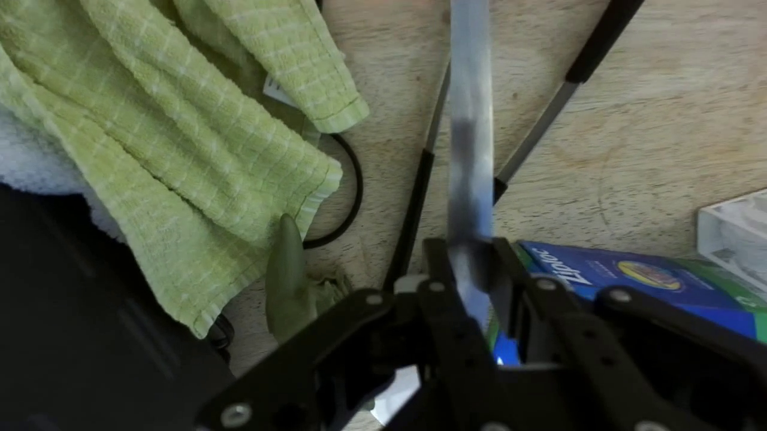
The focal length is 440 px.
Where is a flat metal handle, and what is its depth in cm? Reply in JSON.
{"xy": [471, 119], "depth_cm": 15.8}
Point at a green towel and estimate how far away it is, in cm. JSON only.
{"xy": [198, 150], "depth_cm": 23.5}
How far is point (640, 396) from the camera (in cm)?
7.6
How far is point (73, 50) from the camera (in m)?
0.198
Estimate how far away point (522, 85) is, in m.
0.285
